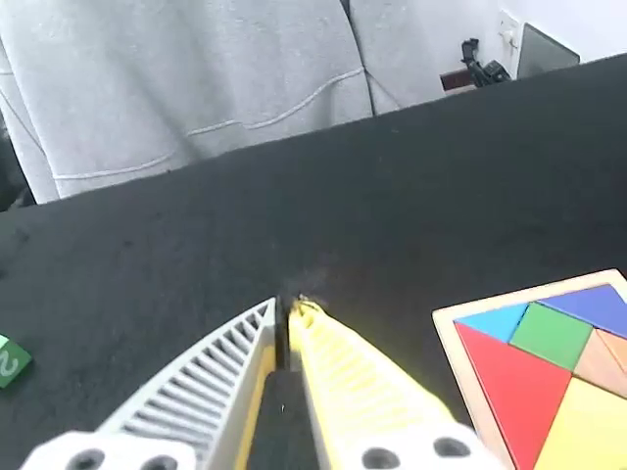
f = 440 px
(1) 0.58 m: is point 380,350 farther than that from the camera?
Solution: no
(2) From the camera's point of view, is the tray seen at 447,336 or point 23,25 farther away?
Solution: point 23,25
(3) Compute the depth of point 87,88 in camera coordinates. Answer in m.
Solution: 0.63 m
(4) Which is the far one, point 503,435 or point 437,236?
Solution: point 437,236
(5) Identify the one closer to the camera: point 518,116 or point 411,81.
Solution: point 518,116
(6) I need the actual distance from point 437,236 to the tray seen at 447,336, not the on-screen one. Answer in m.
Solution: 0.09 m
